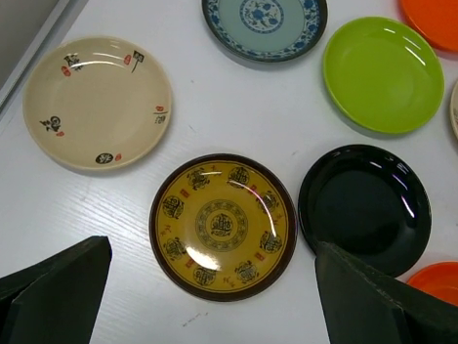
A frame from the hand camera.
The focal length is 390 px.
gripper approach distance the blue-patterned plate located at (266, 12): 39.1 cm
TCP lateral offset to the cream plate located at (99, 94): Left 13.3 cm
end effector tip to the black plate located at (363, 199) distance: 31.9 cm
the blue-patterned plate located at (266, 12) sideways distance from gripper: Right 5.1 cm
